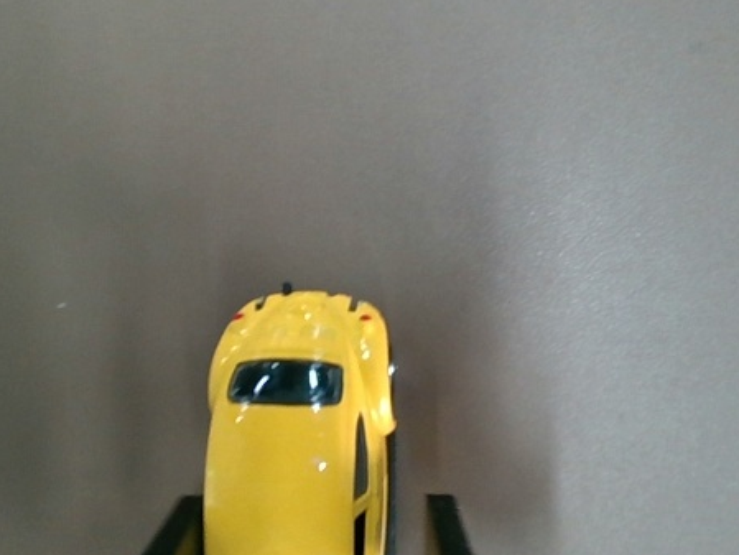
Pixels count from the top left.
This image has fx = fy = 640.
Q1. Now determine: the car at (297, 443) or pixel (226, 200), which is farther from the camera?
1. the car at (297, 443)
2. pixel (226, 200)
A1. 2. pixel (226, 200)

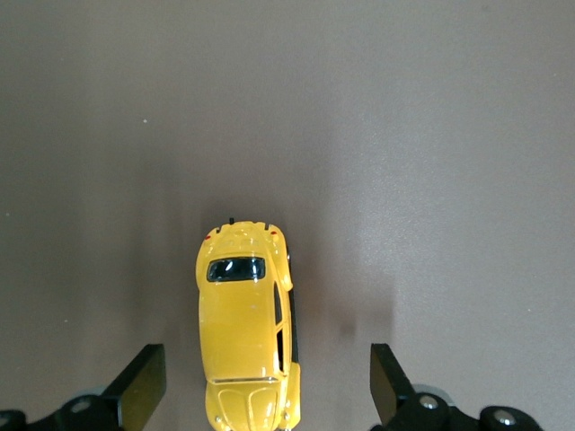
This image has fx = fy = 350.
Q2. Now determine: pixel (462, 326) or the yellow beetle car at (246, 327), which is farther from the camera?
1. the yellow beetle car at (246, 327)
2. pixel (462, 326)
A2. 2. pixel (462, 326)

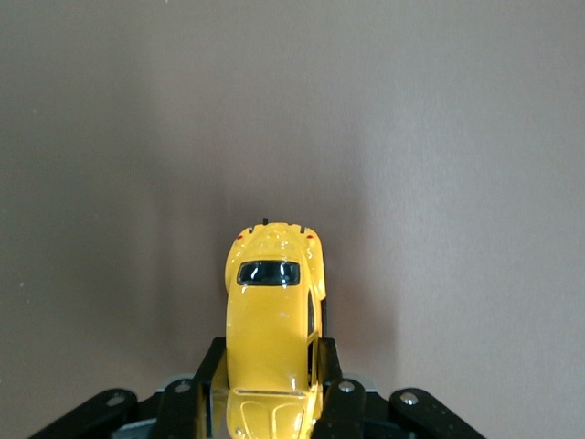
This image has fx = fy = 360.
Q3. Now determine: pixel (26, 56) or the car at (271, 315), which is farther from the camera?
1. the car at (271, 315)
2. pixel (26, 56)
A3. 2. pixel (26, 56)

